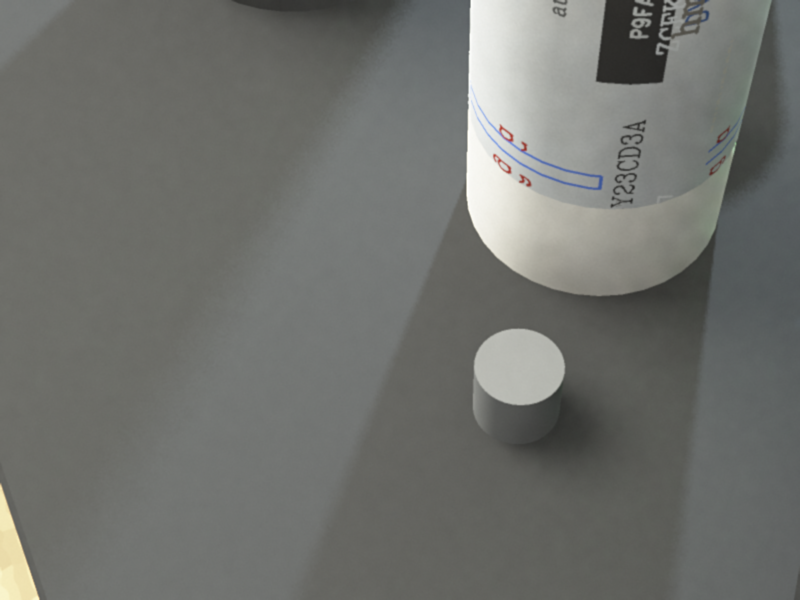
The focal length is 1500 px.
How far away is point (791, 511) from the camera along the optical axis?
391 millimetres

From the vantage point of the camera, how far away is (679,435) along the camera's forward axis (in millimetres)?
405

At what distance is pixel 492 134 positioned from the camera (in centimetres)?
40.2

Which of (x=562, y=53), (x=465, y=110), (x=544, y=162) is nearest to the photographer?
(x=562, y=53)

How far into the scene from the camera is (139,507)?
396 mm

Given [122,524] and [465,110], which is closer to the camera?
[122,524]

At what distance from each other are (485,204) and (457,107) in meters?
0.057

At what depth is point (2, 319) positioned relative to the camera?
0.431 m

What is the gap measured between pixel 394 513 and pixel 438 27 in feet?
0.587

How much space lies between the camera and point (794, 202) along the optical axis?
0.450m

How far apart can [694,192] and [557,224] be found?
0.038 metres

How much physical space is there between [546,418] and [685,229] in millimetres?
68

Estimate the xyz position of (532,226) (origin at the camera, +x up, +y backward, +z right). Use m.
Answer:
(0.020, -0.415, 0.037)

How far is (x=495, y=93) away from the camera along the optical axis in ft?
1.273

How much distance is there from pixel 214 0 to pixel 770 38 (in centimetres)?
18.5

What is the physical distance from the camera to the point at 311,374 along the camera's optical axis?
0.418m

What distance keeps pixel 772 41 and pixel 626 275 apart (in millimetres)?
116

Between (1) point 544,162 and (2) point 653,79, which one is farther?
(1) point 544,162

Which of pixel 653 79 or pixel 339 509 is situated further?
pixel 339 509

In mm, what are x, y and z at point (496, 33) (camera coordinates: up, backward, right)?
(66, -371, 24)

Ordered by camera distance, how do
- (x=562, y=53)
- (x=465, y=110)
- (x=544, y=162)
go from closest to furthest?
(x=562, y=53), (x=544, y=162), (x=465, y=110)

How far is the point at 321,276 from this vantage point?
43.8 cm

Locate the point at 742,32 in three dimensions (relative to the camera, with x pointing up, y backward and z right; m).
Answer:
(0.064, -0.360, 0.082)
